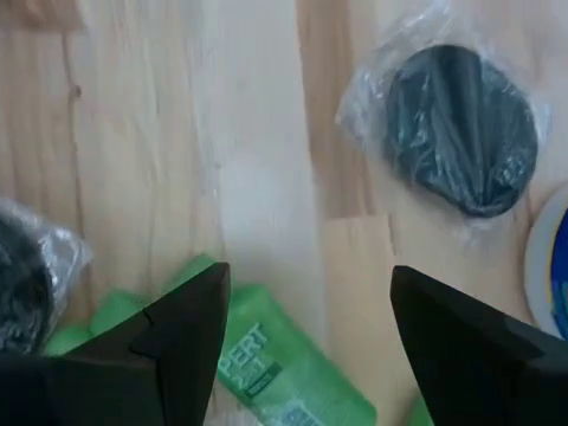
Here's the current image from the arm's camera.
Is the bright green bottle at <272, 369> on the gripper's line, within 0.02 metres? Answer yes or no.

No

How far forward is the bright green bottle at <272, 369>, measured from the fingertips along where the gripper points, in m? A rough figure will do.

0.02

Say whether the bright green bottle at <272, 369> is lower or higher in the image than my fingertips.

Lower

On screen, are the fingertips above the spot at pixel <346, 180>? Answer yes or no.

No

